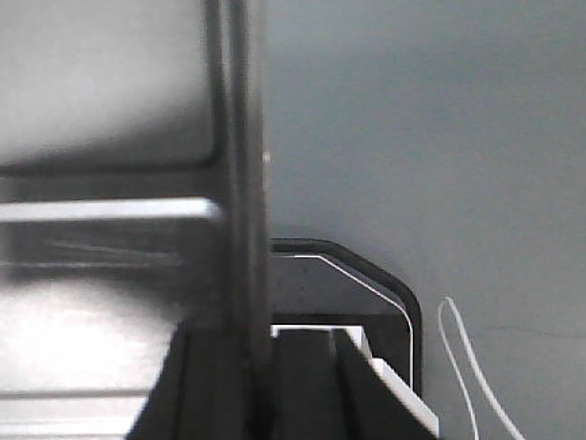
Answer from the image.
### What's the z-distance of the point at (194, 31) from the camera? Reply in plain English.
From the viewpoint of this photo, the point at (194, 31) is 12.8 cm away.

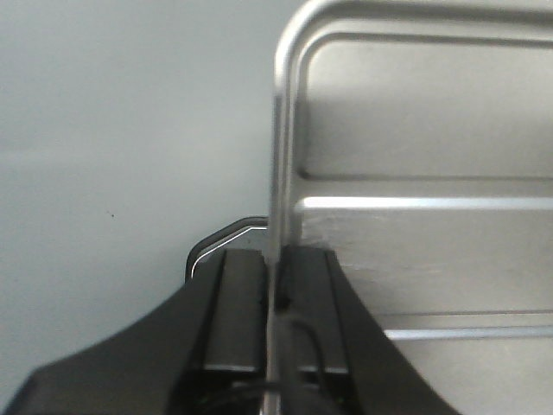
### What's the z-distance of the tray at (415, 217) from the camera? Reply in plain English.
From the viewpoint of this photo, the tray at (415, 217) is 12.4 cm away.

